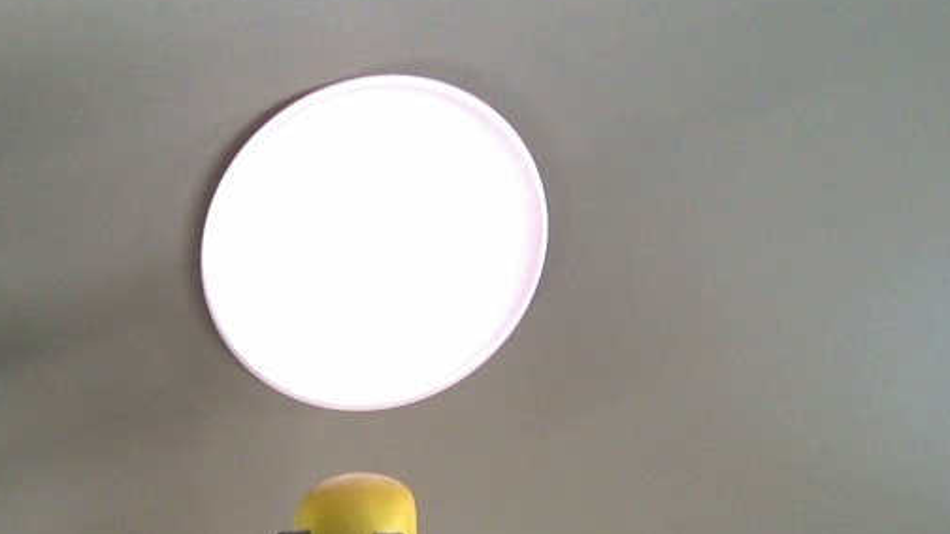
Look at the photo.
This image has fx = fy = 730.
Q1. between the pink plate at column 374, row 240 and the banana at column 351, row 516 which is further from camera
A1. That's the pink plate.

